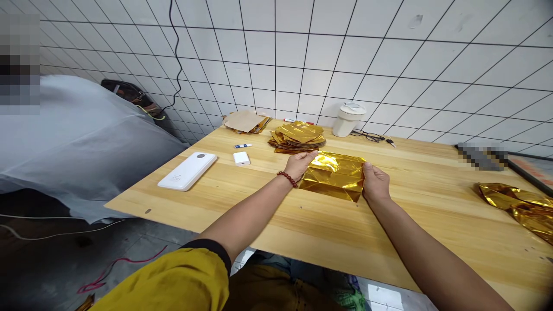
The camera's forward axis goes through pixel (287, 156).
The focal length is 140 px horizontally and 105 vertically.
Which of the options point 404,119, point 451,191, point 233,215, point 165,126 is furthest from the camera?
point 165,126

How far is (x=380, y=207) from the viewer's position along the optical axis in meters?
0.301

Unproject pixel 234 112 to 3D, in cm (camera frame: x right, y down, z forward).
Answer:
(-22.9, -25.3, 59.0)

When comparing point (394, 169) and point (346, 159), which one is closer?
point (346, 159)

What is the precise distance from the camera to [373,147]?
52.3 cm

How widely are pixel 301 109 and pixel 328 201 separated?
48.6 cm

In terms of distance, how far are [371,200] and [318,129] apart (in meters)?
0.375

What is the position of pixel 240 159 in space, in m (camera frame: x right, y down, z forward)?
(-0.145, 0.010, 0.413)

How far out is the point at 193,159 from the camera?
385 mm

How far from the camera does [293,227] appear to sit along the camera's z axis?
287 millimetres

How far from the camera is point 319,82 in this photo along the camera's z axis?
48.3 cm

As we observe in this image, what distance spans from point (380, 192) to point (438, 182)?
25.1 cm

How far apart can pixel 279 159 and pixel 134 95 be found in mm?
881

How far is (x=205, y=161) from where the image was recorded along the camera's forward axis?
1.242 feet

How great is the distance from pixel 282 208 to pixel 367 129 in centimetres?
57.1

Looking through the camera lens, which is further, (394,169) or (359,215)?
(394,169)

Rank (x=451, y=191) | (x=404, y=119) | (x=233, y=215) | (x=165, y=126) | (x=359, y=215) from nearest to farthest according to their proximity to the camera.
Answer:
(x=233, y=215) → (x=359, y=215) → (x=451, y=191) → (x=404, y=119) → (x=165, y=126)

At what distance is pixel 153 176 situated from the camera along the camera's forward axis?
374 mm

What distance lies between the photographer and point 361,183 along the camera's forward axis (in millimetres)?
349

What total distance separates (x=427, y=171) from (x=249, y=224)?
55.8cm

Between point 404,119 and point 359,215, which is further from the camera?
point 404,119

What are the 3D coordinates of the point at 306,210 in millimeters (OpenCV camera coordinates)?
(42, 166, 318)

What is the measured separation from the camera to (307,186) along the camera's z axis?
0.359 m
